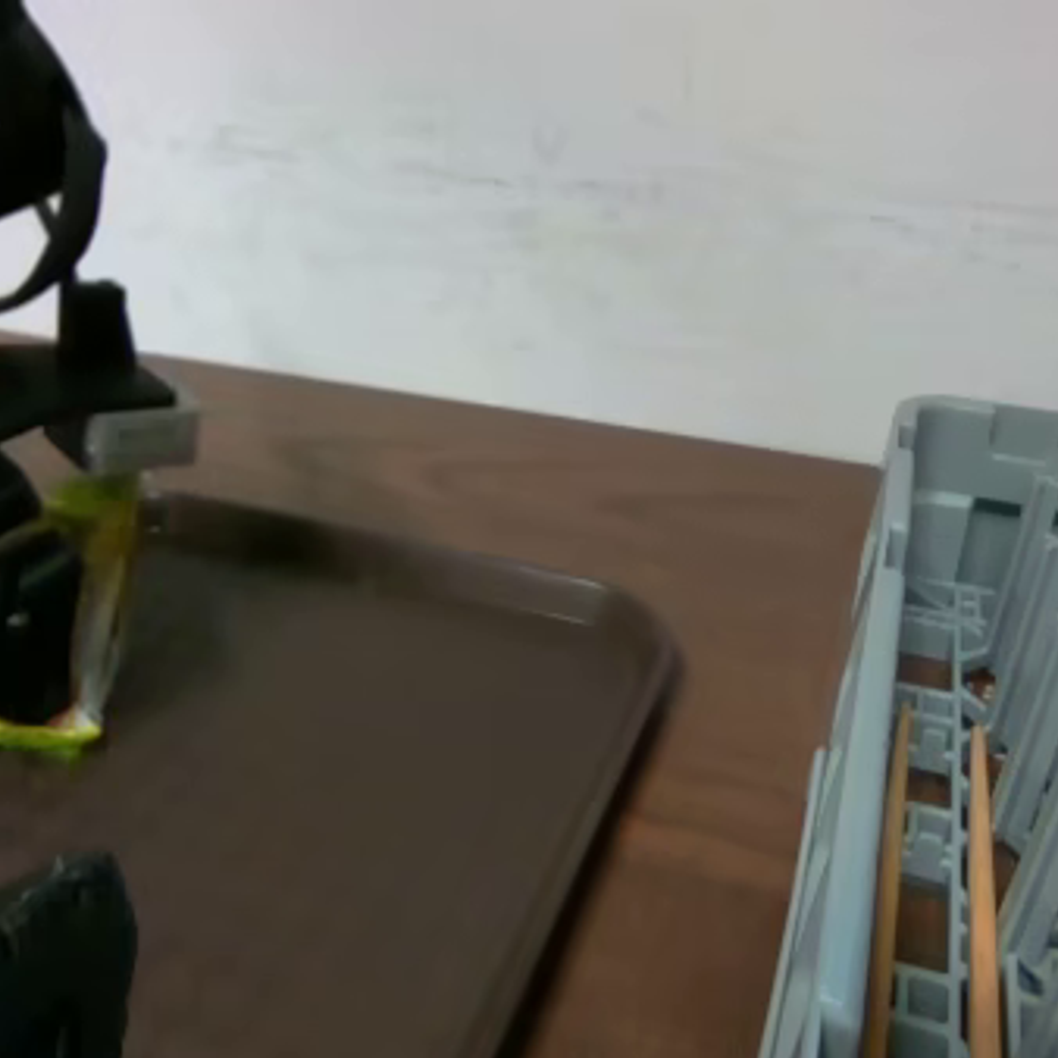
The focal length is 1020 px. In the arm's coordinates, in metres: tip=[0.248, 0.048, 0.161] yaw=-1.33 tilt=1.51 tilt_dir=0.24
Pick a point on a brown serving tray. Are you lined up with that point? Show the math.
Brown serving tray: at (386, 699)
Spot straight below the gripper: below the picture
Error right in the picture ≈ -0.082 m
Error up in the picture ≈ 0.248 m
Picture right, in the arm's axes = (cos(yaw), sin(yaw)) = (cos(-1.33), sin(-1.33)) = (0.238, -0.971)
Picture up, in the arm's axes = (-sin(yaw), cos(yaw)) = (0.971, 0.238)
Move = error right * picture right + error up * picture up = -0.082 * (0.238, -0.971) + 0.248 * (0.971, 0.238) = (0.221, 0.139) m
New position = tip + move = (0.248, 0.048) + (0.221, 0.139) = (0.469, 0.187) m
Distance to move = sqrt(0.221^2 + 0.139^2) = 0.261 m
Lined up (within 0.02 m)? 0.261 >= 0.02, so no
